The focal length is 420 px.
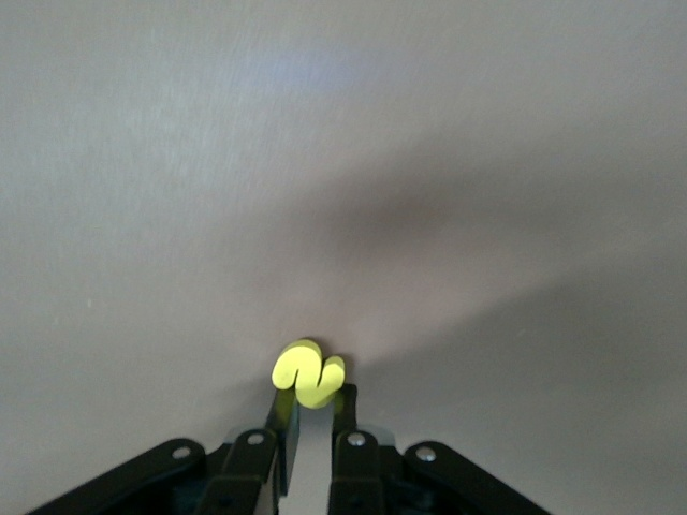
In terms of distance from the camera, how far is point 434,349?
0.515ft

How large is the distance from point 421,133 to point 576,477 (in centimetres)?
15.1

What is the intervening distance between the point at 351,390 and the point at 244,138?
0.316 ft

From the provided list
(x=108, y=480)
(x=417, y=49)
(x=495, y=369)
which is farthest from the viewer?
(x=495, y=369)

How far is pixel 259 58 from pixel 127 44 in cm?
4.5

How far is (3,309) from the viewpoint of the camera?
159 millimetres

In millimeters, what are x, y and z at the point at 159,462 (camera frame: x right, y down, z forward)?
(-48, 52, 105)

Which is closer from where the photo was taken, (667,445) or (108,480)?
(108,480)

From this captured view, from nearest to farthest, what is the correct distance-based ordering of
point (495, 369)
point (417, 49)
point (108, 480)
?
point (108, 480), point (417, 49), point (495, 369)

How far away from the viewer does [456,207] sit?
0.145m

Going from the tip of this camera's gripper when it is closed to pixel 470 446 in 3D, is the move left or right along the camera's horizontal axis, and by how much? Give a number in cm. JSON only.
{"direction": "right", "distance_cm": 6.1}

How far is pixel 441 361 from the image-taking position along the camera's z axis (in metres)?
0.158

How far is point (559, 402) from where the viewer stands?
0.525 ft

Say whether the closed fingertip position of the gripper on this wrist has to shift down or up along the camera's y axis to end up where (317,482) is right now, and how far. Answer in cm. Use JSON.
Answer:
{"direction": "down", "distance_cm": 3.3}

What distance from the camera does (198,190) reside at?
14.7 centimetres

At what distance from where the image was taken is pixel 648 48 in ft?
0.434

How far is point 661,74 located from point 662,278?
0.228 feet

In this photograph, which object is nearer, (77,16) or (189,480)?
(189,480)

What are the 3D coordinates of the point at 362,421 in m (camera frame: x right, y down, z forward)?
(0.006, 0.064, 0.165)

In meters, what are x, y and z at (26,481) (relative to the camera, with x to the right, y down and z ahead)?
(-0.136, 0.094, 0.175)

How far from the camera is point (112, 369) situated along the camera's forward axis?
0.163 meters

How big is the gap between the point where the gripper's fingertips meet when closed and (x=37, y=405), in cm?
11.5

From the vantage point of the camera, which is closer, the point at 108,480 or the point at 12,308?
the point at 108,480

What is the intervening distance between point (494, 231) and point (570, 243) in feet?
0.090

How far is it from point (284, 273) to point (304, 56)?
74 mm

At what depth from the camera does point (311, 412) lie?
0.163 metres

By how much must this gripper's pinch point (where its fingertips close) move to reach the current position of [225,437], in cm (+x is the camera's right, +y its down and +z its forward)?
(-3.8, 1.2, 0.3)
